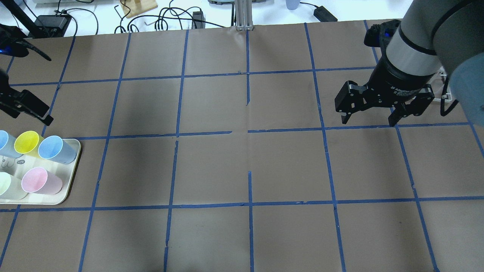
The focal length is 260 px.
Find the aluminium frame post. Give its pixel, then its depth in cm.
(244, 8), 97.3 cm
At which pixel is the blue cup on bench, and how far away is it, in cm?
(292, 5), 119.0 cm
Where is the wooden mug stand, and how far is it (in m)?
(136, 6), 1.260 m
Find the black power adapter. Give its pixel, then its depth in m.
(45, 26), 1.228 m
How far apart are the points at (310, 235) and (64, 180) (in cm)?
77.6
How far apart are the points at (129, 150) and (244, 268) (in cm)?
51.6
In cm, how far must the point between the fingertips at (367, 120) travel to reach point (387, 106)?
6.7
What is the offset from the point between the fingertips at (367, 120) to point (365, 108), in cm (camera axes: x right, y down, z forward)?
-3.3, -1.8, -6.2
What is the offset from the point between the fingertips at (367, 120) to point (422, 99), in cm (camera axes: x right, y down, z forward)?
5.2, -3.1, -8.6
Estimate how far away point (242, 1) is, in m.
0.945
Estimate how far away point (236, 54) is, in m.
1.027
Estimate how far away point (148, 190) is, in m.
0.827
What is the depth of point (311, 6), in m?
1.210
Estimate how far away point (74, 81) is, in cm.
101.0
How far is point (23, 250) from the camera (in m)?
0.768
